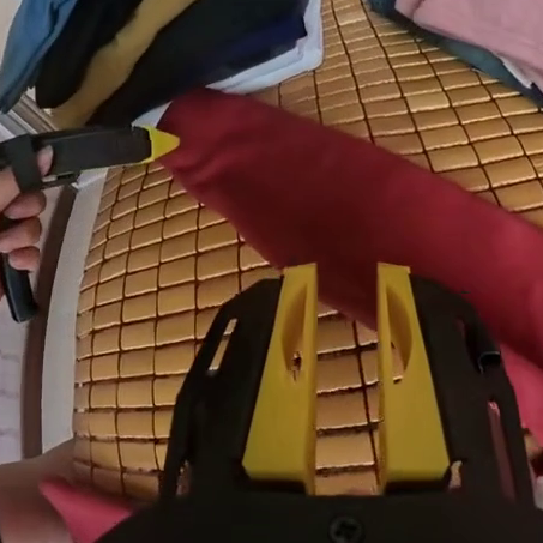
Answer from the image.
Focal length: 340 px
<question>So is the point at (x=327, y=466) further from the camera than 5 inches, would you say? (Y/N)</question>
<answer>Y</answer>
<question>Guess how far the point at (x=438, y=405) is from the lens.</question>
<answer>0.064 metres</answer>
